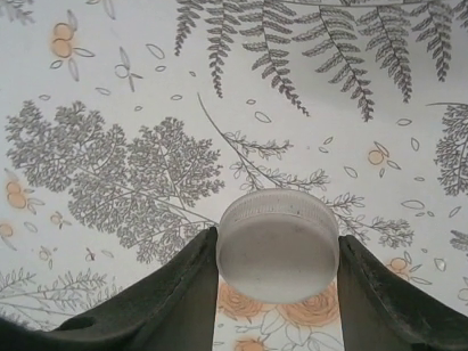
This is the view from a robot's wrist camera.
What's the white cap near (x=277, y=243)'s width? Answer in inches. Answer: ~1.4 in
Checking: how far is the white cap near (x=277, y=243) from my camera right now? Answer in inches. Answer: ~5.3 in
